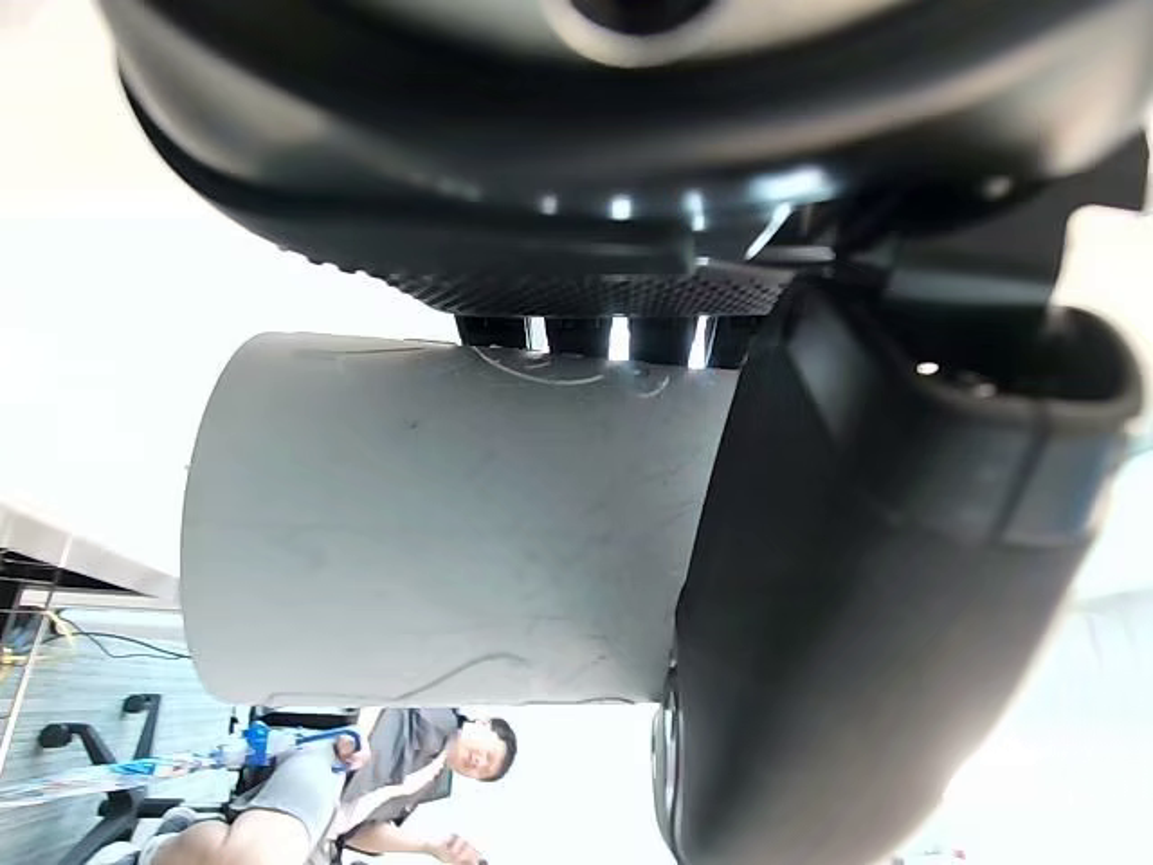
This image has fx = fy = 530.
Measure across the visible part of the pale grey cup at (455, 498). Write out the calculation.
Physical size ≈ 6.0 cm
Edge pixels: (440, 703), (466, 349)
Apparent size = sqrt((466 - 440)^2 + (703 - 349)^2) = 355 px
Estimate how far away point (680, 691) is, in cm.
7.3
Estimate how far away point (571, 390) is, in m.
0.088
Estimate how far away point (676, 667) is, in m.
0.078
